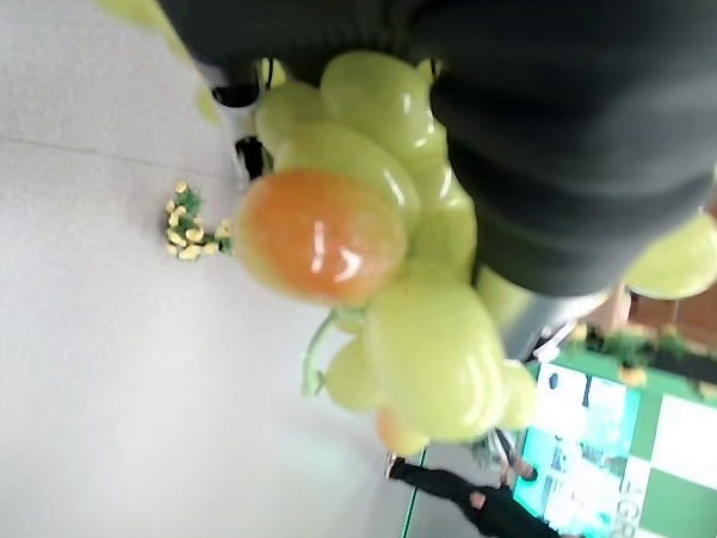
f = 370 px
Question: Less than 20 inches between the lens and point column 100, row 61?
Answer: no

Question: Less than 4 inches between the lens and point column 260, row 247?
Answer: yes

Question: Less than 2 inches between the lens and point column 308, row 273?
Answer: no

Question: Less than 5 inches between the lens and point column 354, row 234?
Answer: yes

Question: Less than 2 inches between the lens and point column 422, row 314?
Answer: no

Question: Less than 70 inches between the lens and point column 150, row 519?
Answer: yes

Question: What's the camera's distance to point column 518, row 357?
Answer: 3.6 inches

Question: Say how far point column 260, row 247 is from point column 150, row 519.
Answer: 46.6 inches

